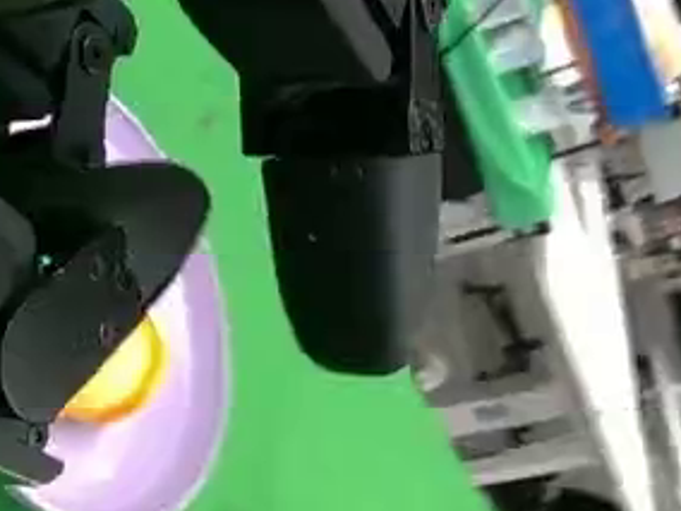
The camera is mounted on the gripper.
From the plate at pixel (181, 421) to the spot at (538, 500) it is 303.8 cm.
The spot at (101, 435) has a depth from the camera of 39.4 cm.
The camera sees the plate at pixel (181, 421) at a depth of 43.8 cm.
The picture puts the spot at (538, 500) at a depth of 328.8 cm.
